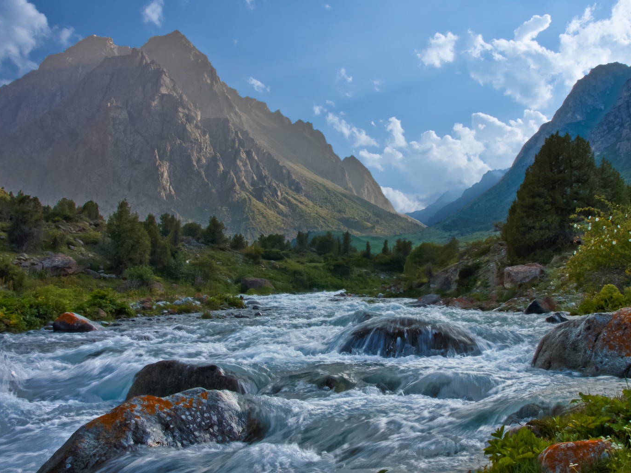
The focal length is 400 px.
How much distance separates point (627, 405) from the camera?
133 inches

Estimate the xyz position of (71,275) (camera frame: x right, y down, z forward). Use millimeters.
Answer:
(-17144, 2770, 30780)

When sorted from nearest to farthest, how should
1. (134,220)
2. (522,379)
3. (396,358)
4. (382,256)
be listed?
(522,379) → (396,358) → (134,220) → (382,256)

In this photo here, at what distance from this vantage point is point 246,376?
907cm

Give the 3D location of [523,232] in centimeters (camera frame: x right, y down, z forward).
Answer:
(1691, -35, 3040)

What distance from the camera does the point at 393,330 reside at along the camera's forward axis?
1270 centimetres

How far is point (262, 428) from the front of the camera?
626 cm

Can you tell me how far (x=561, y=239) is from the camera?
94.3 feet

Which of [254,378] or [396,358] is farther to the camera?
[396,358]

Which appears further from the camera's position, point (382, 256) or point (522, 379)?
point (382, 256)

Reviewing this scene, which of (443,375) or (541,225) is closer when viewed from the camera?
(443,375)

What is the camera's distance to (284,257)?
6658 centimetres

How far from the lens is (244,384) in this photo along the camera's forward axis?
27.8 feet

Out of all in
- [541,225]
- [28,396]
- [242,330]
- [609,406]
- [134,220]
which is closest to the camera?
[609,406]

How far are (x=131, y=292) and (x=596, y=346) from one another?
28375 mm

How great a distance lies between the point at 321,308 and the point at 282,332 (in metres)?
11.6

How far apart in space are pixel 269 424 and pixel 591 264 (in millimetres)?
12302

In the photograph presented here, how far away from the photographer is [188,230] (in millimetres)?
63068

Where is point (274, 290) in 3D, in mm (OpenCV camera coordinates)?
(-4602, 6362, 47692)

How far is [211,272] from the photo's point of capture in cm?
4281

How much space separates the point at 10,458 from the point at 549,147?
36.8 meters

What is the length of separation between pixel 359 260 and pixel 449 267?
29.9 m

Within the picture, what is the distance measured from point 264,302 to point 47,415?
24405 millimetres
